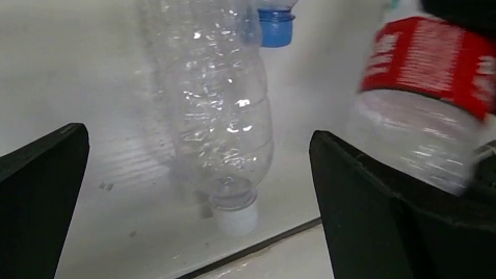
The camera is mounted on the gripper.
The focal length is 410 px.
Input: Suppose a toy car drives from the red-labelled bottle at pixel x=420, y=71 straight to the photo's left side. Does it have to cross the middle of the photo?
Output: Yes
Input: The arm sets a ruler down so it separates the unlabelled bottle at pixel x=202, y=55 from the red-labelled bottle at pixel x=420, y=71. Which side of the ruler is the unlabelled bottle at pixel x=202, y=55 on in the image, right or left?
Output: Left
